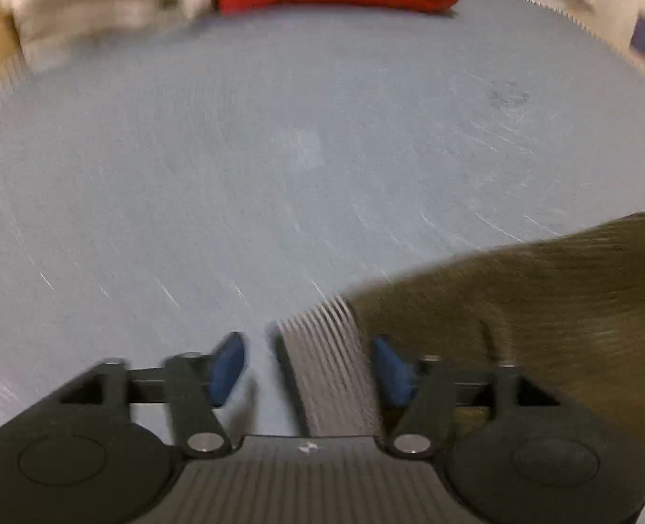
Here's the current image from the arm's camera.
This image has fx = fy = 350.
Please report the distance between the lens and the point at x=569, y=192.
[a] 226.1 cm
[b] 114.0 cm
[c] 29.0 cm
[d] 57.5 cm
c
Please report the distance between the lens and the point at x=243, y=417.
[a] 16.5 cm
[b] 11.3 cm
a
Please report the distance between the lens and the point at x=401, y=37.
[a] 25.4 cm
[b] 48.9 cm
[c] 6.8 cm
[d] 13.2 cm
b
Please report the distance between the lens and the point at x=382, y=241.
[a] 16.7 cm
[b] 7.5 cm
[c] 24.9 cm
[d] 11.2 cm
c
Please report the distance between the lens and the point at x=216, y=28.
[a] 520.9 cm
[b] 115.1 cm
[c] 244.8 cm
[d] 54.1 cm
d
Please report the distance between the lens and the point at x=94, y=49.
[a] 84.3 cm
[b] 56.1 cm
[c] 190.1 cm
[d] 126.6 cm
b
